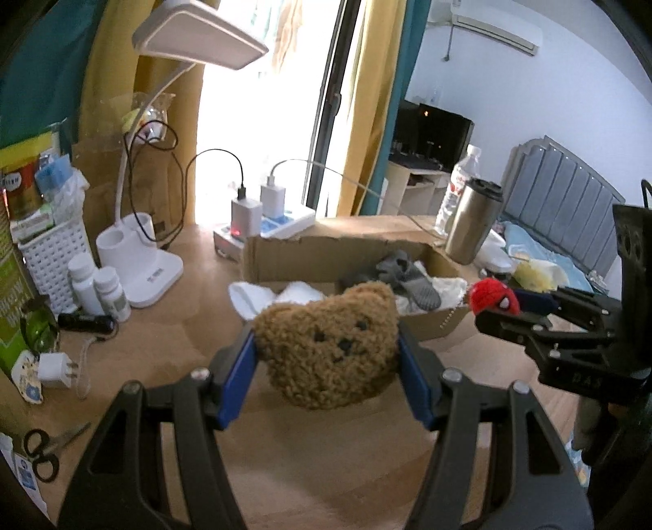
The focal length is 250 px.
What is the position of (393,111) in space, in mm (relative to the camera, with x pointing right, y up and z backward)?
(322, 703, -969)

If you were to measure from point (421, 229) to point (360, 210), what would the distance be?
696mm

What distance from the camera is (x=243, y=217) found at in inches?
12.81

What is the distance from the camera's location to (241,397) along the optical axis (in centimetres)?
8.1

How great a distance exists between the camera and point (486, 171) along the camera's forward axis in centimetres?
169.7

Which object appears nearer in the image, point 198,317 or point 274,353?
point 274,353

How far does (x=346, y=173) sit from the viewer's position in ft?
3.30

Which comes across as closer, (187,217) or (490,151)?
(187,217)

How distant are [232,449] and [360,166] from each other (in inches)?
41.19

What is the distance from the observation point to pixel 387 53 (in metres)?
0.71

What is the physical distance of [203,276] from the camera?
0.31m

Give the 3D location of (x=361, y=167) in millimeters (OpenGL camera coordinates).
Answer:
(162, 409, -1008)

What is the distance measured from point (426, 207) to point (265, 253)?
64.85 inches

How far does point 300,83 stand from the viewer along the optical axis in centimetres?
129.2

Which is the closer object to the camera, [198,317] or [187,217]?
[198,317]

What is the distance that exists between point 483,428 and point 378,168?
1135mm

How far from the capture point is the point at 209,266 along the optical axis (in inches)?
12.97

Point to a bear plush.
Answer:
(330,347)
